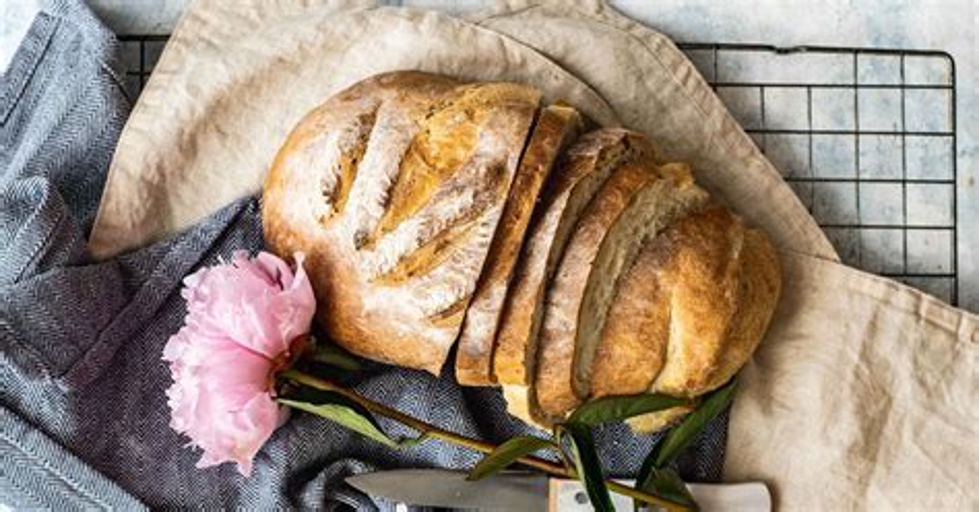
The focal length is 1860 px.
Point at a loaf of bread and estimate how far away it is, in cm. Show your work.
Location: (515, 246)
Opposite edges: (271, 168), (763, 329)
Size in pixels = √((763 − 271)² + (329 − 168)²) = 518 px
Actual size ≈ 24.7 cm
Distance from the camera = focal length × actual size ÷ size in pixels = 1860 × 24.7 ÷ 518 = 88.7 cm
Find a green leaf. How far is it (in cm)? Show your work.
Location: (343, 413)
Opposite edges: (290, 393), (418, 442)
Size in pixels = √((418 − 290)² + (442 − 393)²) = 137 px
Actual size ≈ 6.6 cm
Distance from the camera = focal length × actual size ÷ size in pixels = 1860 × 6.6 ÷ 137 = 89.6 cm
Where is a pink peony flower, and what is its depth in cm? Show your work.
Location: (236, 354)
Opposite edges: (205, 465), (263, 252)
Size in pixels = √((263 − 205)² + (465 − 252)²) = 221 px
Actual size ≈ 10.4 cm
Distance from the camera = focal length × actual size ÷ size in pixels = 1860 × 10.4 ÷ 221 = 87.5 cm
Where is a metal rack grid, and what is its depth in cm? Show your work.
Location: (827, 141)
Opposite edges: (127, 36), (951, 172)
Size in pixels = √((951 − 127)² + (172 − 36)²) = 835 px
Actual size ≈ 45.4 cm
Distance from the camera = focal length × actual size ÷ size in pixels = 1860 × 45.4 ÷ 835 = 101.1 cm
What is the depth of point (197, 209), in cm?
98.2
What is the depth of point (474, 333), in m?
0.88
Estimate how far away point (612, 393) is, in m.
0.91
